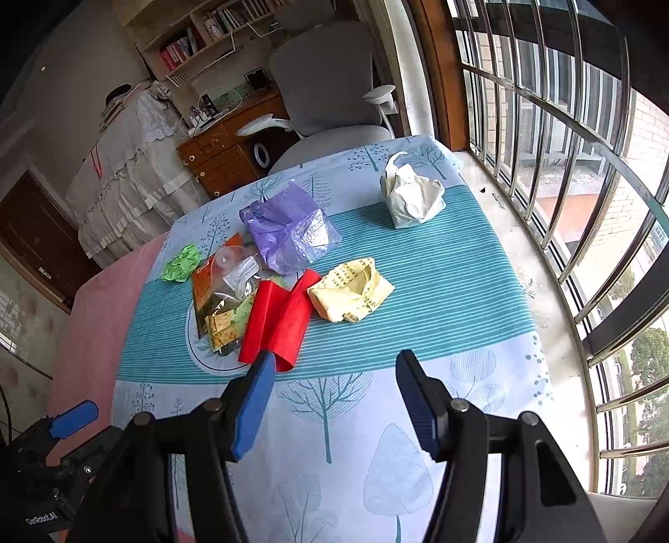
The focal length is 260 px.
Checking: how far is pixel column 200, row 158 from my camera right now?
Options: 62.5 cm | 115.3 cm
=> 115.3 cm
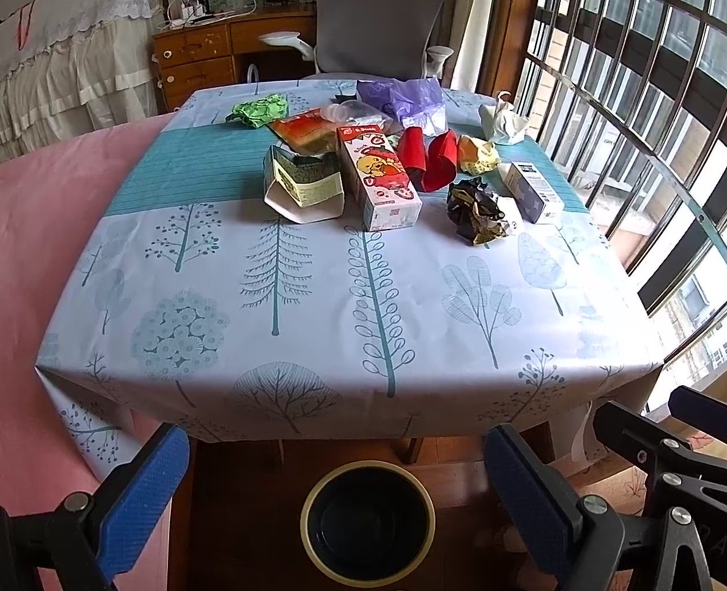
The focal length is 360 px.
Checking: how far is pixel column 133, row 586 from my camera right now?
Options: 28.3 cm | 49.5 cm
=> 28.3 cm
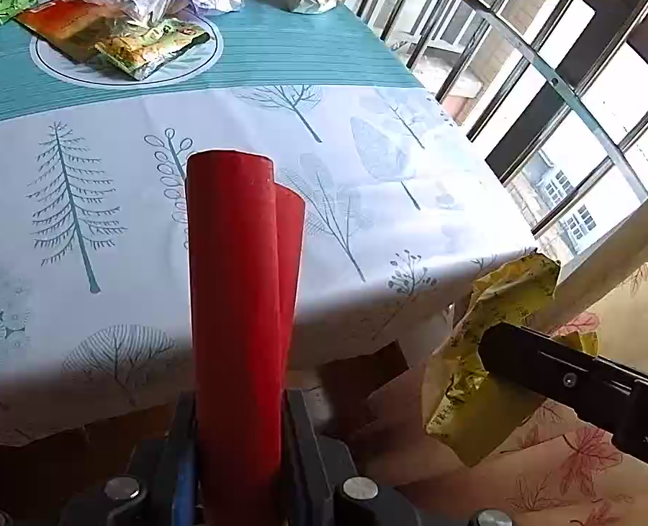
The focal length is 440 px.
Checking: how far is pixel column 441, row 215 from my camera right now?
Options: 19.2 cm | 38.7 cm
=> 38.7 cm
